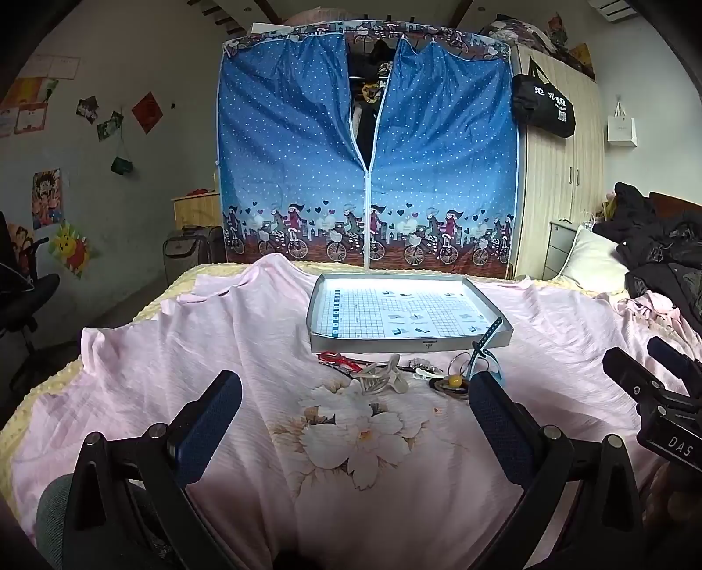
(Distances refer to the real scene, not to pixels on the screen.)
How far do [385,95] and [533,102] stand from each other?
0.721 m

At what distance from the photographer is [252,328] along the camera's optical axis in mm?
398

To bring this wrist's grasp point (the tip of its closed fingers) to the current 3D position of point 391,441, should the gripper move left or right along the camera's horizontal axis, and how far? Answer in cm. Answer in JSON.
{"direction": "right", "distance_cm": 3.6}

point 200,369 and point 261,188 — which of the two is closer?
point 200,369

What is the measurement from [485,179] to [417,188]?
0.343m

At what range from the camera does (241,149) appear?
1.106 metres

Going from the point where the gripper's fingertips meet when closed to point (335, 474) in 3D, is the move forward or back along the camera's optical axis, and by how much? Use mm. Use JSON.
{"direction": "forward", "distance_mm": 53}

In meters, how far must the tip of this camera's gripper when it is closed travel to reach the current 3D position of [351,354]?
0.273

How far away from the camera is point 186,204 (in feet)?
4.541

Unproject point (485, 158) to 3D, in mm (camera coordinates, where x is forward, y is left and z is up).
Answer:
(1021, -619, 638)

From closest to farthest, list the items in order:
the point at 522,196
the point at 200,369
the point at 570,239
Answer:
the point at 200,369 → the point at 570,239 → the point at 522,196

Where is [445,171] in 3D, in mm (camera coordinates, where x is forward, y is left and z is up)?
(1070, -418, 557)

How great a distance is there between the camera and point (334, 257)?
50.47 inches

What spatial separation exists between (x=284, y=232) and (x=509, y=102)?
4.368ft

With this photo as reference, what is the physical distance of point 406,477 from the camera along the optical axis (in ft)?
0.616

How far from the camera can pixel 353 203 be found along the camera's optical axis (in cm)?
116.3

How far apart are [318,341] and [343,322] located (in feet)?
0.319

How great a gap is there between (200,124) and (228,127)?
58.55 inches

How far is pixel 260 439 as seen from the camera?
0.650 feet

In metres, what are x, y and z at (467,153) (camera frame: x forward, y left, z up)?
(1.023, -0.526, 0.648)

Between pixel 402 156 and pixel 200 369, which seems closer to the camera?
pixel 200 369

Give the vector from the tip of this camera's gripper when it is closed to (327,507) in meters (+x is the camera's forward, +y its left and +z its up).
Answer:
(0.026, 0.019, -0.126)

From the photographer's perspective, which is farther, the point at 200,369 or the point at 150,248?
the point at 150,248

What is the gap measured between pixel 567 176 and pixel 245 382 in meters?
1.707

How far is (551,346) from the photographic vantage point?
15.20 inches

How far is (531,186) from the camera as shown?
110.9 centimetres

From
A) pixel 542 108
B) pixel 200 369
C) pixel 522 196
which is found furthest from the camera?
pixel 522 196
